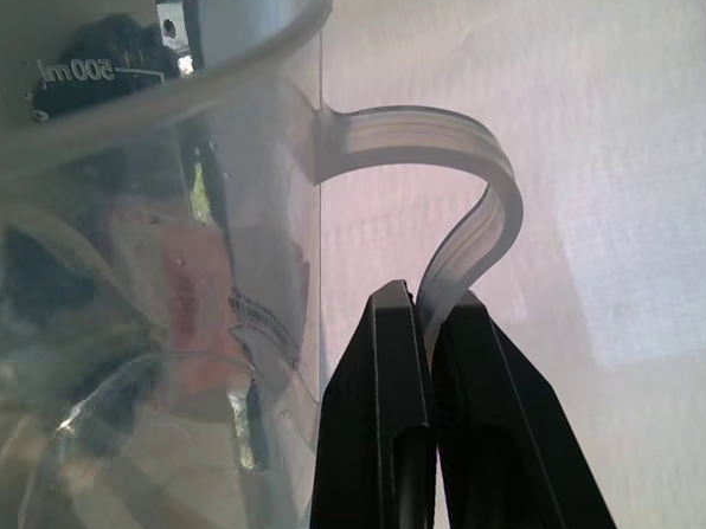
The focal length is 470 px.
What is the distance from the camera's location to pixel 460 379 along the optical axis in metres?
0.068

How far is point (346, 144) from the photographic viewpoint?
0.243 feet

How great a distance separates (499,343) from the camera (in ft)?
0.232

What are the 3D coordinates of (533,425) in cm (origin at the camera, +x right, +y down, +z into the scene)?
(2.4, 2.1, 6.2)

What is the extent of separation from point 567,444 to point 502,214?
0.035 metres

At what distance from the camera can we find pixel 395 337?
7.2 centimetres

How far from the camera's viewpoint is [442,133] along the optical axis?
7.4 centimetres

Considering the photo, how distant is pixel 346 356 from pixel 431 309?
1.7cm

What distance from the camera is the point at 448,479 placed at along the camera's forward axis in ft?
0.237

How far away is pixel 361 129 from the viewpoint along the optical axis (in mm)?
75

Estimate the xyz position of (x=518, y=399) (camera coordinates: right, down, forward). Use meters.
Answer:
(0.023, 0.019, 0.064)

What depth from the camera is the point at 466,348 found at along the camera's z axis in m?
0.070

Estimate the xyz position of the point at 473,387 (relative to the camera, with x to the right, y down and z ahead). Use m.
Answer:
(0.017, 0.017, 0.066)

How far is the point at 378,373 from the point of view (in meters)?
0.068
